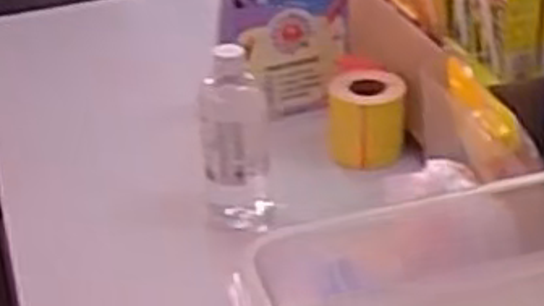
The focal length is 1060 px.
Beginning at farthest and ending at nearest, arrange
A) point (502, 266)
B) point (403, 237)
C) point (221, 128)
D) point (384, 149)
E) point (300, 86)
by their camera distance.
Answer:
1. point (300, 86)
2. point (384, 149)
3. point (221, 128)
4. point (403, 237)
5. point (502, 266)

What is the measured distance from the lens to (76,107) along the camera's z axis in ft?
4.59

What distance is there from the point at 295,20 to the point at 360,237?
0.35m

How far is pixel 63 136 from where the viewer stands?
1.38 metres

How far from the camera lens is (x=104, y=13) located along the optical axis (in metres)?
1.53

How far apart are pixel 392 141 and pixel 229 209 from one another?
18.4cm

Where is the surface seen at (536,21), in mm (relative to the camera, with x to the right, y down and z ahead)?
(262, -130, 1032)

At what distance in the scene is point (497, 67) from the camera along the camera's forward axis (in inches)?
41.42

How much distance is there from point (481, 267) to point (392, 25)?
1.858 feet

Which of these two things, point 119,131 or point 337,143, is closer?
point 337,143

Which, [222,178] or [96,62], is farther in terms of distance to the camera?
[96,62]

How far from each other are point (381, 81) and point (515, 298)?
483mm

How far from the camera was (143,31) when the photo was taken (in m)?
1.48

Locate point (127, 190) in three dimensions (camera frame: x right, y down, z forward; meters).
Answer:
(-0.163, 0.042, 1.220)

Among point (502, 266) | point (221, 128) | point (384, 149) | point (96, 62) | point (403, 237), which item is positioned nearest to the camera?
point (502, 266)

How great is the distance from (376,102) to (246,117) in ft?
0.53

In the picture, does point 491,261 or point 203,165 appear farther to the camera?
point 203,165

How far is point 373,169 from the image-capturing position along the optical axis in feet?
3.60

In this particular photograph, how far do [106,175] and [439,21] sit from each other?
16.88 inches

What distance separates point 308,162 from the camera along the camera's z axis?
3.774ft

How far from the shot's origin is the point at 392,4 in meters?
1.26

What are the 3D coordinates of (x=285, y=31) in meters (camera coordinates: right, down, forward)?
(0.015, -0.135, 1.178)

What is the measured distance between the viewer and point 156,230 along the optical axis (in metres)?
1.13
